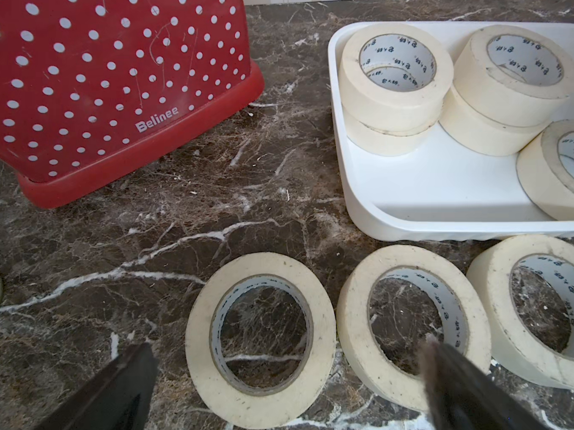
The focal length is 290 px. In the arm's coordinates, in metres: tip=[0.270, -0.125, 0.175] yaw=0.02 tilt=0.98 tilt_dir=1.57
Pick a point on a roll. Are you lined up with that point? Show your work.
Roll: at (254, 409)
Spot straight below the gripper: (283, 362)
Error right in the image ≈ -0.021 m
Error up in the image ≈ -0.027 m
Image right, in the arm's axes = (cos(yaw), sin(yaw)) = (cos(0.02), sin(0.02)) = (1.000, 0.020)
Image up, in the arm's axes = (-sin(yaw), cos(yaw)) = (-0.020, 1.000)
Move = error right × image right + error up × image up = -0.021 × (1.000, 0.020) + (-0.027) × (-0.020, 1.000) = (-0.020, -0.027) m
New position = tip + move = (0.270, -0.125) + (-0.020, -0.027) = (0.250, -0.152) m
Length of the move = √((-0.020)² + (-0.027)²) = 0.034 m
Lined up (within 0.02 m)? 0.034 ≥ 0.02, so no
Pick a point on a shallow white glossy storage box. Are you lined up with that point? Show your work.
Shallow white glossy storage box: at (443, 192)
Spot straight below the gripper: (283, 362)
Error right in the image ≈ 0.178 m
Error up in the image ≈ 0.156 m
Image right, in the arm's axes = (cos(yaw), sin(yaw)) = (cos(0.02), sin(0.02)) = (1.000, 0.020)
Image up, in the arm's axes = (-sin(yaw), cos(yaw)) = (-0.020, 1.000)
Move = error right × image right + error up × image up = 0.178 × (1.000, 0.020) + 0.156 × (-0.020, 1.000) = (0.175, 0.160) m
New position = tip + move = (0.270, -0.125) + (0.175, 0.160) = (0.445, 0.035) m
Length of the move = √(0.175² + 0.160²) = 0.237 m
Lined up (within 0.02 m)? 0.237 ≥ 0.02, so no
